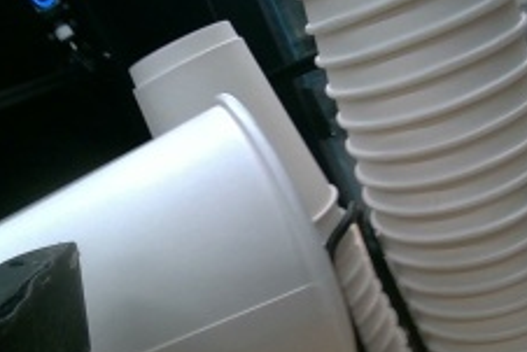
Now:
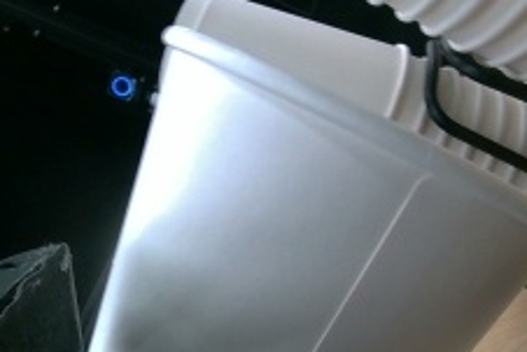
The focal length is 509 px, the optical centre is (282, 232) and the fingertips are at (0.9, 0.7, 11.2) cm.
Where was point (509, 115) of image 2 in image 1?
[368, 292]
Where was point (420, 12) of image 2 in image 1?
[374, 186]
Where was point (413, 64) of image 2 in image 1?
[335, 208]
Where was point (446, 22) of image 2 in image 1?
[384, 206]
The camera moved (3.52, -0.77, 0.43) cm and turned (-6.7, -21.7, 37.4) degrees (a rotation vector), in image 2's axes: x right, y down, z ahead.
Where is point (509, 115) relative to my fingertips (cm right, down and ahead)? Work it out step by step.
In image 1: (368, 292)
Lens distortion: small
Without the rotation = (368, 292) rotated by (6.7, 21.7, -37.4) degrees = (579, 98)
Shift in x = 579 − 509 = 70 px
Pixels from centre = 579 − 282 = 297 px
Depth = (focal length × move right − pixels from centre × move ahead) ÷ shift = (509 × 3.52 − 297 × 0.43) ÷ 70 = (1791.68 − 127.71) ÷ 70 = 1663.97 ÷ 70 = 23.8 cm
Right of the camera = (x − centre x) × depth ÷ focal length = (509 − 282) × 23.8 ÷ 509 = 10.6 cm
Down from the camera = (y − centre y) × depth ÷ focal length = (115 − 232) × 23.8 ÷ 509 = -5.5 cm
From the fingertips = (right, down, depth) − fingertips = (10.6, -5.5, 23.8) − (0.9, 0.7, 11.2) = (9.7, -6.2, 12.6) cm
Between the fingers? no
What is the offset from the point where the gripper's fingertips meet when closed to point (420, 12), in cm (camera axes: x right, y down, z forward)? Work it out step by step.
In image 1: (374, 186)
Lens distortion: small
Without the rotation = (374, 186) rotated by (6.7, 21.7, -37.4) degrees = (509, -4)
Shift in x = 509 − 420 = 89 px
Pixels from centre = 509 − 282 = 227 px
Depth = (focal length × move right − pixels from centre × move ahead) ÷ shift = (509 × 3.52 − 227 × 0.43) ÷ 89 = (1791.68 − 97.61) ÷ 89 = 1694.07 ÷ 89 = 19.0 cm
Right of the camera = (x − centre x) × depth ÷ focal length = (420 − 282) × 19.0 ÷ 509 = 5.2 cm
Down from the camera = (y − centre y) × depth ÷ focal length = (12 − 232) × 19.0 ÷ 509 = -8.2 cm
From the fingertips = (right, down, depth) − fingertips = (5.2, -8.2, 19.0) − (0.9, 0.7, 11.2) = (4.3, -8.9, 7.8) cm
Between the fingers? no
